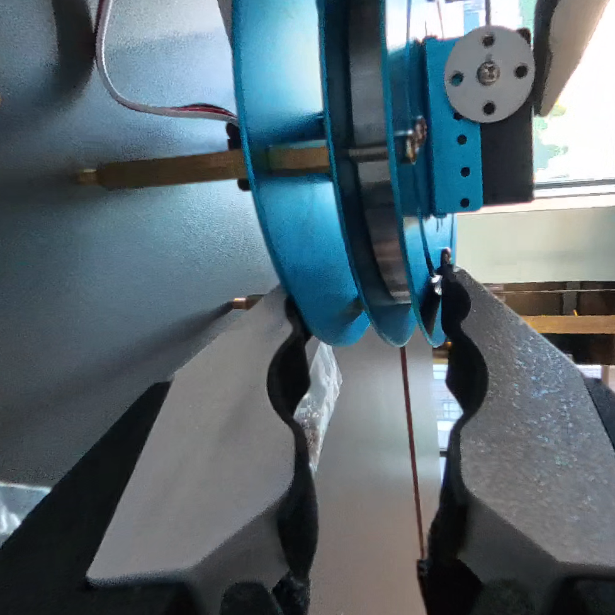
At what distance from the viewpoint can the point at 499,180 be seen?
0.115m

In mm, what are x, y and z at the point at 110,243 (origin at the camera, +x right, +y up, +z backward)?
(-46, 15, -134)

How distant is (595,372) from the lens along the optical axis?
3260 millimetres

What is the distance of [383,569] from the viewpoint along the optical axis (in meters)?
0.368

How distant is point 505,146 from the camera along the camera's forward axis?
112mm

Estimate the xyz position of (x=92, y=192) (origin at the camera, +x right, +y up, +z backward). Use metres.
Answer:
(-0.048, 0.027, -0.130)

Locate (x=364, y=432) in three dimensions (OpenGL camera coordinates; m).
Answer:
(0.041, -0.084, -0.336)

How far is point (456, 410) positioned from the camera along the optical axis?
3.966 m

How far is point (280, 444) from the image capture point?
0.081 meters

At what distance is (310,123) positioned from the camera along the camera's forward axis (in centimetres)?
11.0

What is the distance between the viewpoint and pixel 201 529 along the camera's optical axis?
7.0 cm

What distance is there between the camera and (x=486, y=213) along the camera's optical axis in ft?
10.497

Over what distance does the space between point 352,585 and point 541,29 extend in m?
0.301
